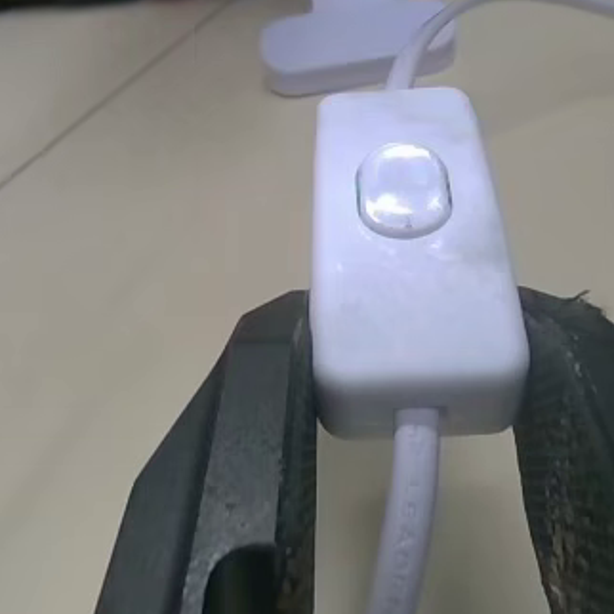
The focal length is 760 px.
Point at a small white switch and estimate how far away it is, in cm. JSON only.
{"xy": [405, 199], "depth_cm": 9.0}
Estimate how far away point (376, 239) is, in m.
0.09
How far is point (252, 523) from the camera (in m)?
0.06
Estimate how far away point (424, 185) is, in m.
0.09
